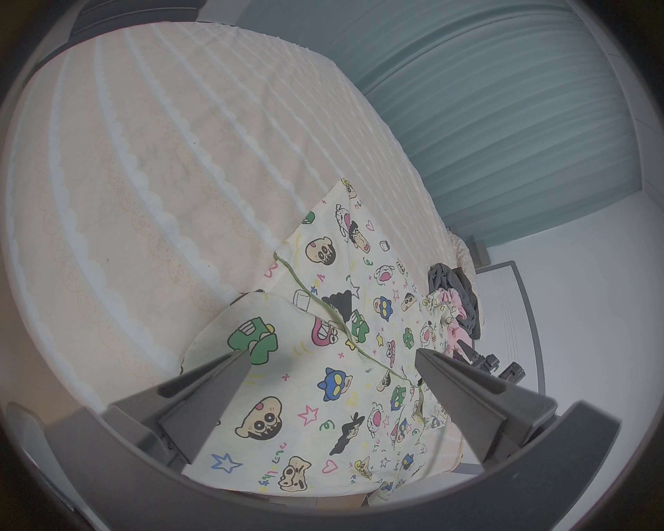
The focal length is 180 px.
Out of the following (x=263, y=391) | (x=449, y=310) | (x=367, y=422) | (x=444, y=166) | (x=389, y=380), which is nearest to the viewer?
(x=263, y=391)

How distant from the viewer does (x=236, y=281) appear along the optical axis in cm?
15.9

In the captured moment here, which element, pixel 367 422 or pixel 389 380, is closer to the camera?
pixel 367 422

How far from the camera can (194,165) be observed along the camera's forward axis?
0.15 metres

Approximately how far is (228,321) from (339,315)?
0.427 feet

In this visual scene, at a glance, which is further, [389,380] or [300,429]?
[389,380]

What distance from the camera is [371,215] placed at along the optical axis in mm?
378

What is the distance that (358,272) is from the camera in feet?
0.94

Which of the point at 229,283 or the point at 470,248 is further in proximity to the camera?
the point at 470,248

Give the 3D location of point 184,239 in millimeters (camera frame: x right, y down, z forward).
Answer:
(-132, -24, 132)

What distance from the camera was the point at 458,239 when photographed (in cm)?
120.2

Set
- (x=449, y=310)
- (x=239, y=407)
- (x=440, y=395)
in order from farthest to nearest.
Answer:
(x=449, y=310) > (x=239, y=407) > (x=440, y=395)

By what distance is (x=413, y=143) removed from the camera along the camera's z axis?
3.723ft

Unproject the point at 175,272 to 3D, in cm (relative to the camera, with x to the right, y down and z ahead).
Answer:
(-13.1, 0.6, 12.1)

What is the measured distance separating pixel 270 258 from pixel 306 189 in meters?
0.13

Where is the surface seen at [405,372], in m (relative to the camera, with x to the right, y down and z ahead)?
(0.148, 0.215, 0.311)

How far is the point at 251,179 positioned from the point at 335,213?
0.439 feet

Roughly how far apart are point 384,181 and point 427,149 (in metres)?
1.03

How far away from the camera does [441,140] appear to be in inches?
40.54

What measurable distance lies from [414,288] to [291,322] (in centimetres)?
36.6

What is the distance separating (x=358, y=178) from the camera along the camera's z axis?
39.0cm

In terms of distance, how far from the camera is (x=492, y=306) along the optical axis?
1.00 m

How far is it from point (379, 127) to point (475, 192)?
1032 mm
